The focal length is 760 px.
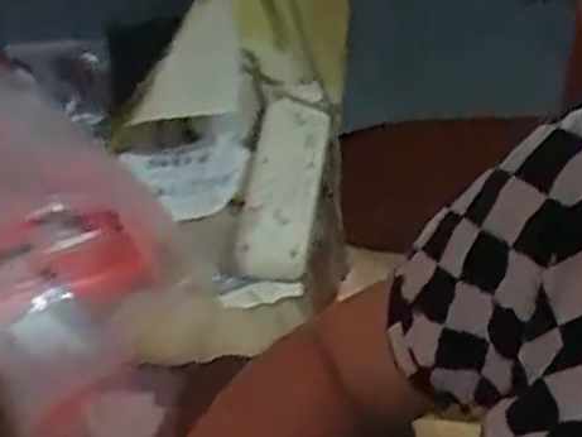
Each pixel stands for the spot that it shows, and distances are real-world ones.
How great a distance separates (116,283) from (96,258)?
27 millimetres

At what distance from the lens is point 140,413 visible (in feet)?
1.764

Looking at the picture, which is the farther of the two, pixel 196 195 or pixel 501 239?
pixel 196 195

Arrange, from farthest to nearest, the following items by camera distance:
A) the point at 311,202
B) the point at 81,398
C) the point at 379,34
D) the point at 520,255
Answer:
1. the point at 379,34
2. the point at 311,202
3. the point at 81,398
4. the point at 520,255

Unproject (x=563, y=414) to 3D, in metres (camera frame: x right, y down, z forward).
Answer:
(0.106, 0.076, 0.290)

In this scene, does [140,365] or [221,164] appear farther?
[221,164]

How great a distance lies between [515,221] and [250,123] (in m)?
0.477

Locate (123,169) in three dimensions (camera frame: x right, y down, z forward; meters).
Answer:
(-0.162, -0.047, 0.739)

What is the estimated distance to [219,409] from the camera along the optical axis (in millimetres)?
425

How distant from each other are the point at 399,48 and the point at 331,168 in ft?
0.618

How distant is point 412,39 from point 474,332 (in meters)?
0.553

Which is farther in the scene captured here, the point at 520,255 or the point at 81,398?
the point at 81,398

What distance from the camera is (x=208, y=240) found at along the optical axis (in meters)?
0.678

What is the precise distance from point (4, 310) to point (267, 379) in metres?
0.250

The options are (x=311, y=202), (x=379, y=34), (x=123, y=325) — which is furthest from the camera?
(x=379, y=34)

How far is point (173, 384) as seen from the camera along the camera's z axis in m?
0.537

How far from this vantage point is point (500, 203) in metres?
0.328

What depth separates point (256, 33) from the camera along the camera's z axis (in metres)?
0.738

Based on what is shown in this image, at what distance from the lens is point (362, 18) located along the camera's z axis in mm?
764

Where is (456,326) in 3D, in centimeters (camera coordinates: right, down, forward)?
(7.7, 5.0, 35.0)

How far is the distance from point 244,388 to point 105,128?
1.464 feet

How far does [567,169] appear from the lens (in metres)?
0.297

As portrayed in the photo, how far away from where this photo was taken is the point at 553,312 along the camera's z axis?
298 millimetres
